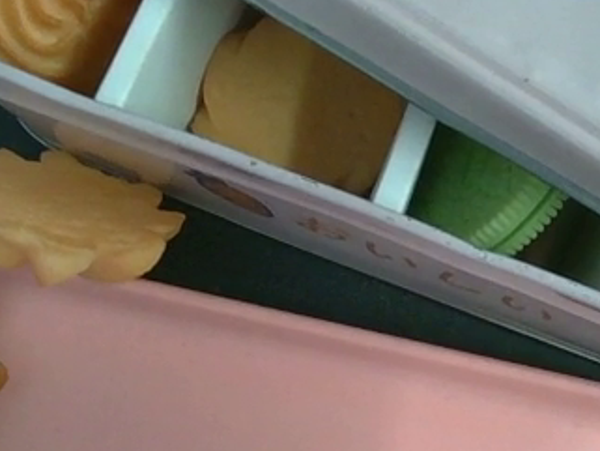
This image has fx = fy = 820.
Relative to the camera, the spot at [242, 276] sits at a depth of 17.7 cm.
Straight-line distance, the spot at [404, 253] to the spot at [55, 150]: 8.5 cm.
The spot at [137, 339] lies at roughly 17.3 cm from the camera.
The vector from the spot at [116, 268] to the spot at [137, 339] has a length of 2.1 cm.
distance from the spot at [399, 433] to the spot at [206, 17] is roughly 9.0 cm
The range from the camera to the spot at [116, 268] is 15.9 cm.
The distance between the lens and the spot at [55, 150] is 18.2 cm.
